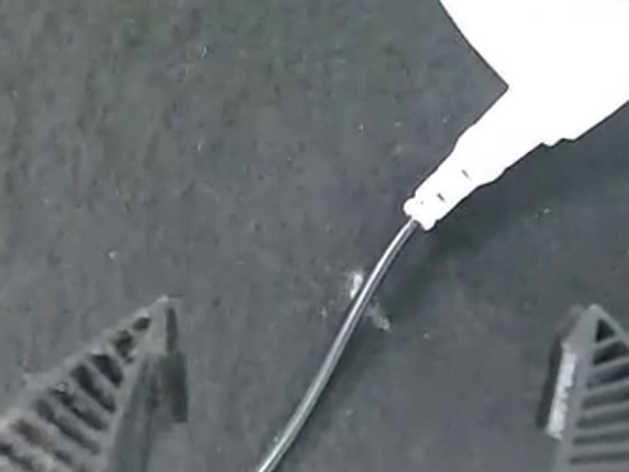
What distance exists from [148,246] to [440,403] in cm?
7.6

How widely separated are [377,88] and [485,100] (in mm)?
25

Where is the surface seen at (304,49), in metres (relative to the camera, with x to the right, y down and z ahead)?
(-0.003, -0.046, 0.210)

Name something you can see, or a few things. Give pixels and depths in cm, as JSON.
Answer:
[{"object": "white angled plug", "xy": [543, 30], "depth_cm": 18.6}]

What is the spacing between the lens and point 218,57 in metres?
0.21

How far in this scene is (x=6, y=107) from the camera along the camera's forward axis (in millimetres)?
210

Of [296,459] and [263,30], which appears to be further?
[263,30]

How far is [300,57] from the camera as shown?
0.21m

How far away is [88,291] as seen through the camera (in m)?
0.20

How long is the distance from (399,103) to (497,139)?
0.03 meters

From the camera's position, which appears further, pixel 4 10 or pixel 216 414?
pixel 4 10

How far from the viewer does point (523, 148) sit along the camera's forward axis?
7.52 inches

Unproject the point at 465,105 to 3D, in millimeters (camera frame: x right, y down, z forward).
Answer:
(35, -31, 205)

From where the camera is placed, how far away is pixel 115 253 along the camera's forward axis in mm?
201

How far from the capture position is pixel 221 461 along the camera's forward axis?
0.626 ft

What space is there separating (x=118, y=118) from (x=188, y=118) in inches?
0.69

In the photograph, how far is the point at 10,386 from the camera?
19.5 cm
